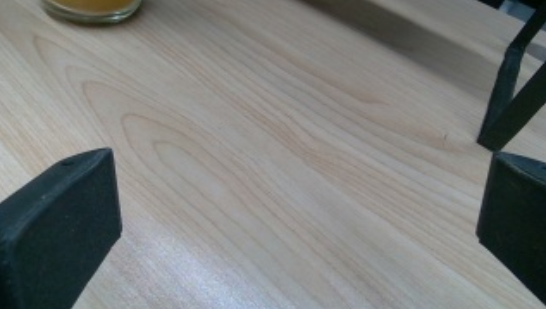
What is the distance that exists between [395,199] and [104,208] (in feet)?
0.57

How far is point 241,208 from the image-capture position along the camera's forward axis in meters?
0.19

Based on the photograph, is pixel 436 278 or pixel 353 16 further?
pixel 353 16

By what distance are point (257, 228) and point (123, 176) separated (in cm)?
7.0

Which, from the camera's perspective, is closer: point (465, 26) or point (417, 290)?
point (417, 290)

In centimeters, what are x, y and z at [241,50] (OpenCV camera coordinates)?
(-2.5, -8.2, 29.3)

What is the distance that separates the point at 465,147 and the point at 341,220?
0.14 metres

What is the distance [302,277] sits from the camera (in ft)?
0.56

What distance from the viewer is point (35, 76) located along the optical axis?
0.21 m

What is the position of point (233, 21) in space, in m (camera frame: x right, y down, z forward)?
(-0.035, -0.117, 0.324)

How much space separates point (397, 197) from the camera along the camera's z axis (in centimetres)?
22.1

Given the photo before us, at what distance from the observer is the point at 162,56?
261mm

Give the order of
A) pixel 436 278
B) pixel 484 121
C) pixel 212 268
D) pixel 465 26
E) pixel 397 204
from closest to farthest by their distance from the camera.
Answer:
pixel 212 268
pixel 436 278
pixel 397 204
pixel 484 121
pixel 465 26

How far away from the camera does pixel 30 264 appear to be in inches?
2.41

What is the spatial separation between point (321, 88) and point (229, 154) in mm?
107

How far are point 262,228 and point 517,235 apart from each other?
117 mm

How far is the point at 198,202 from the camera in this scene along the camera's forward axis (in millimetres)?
183

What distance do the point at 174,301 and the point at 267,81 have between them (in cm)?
16.9

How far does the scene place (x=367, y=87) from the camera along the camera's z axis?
302 millimetres

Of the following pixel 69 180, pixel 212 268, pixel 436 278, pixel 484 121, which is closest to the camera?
pixel 69 180

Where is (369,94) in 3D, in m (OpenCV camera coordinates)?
(0.076, -0.048, 0.295)

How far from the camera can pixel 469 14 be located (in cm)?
51.1

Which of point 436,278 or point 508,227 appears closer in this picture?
point 508,227
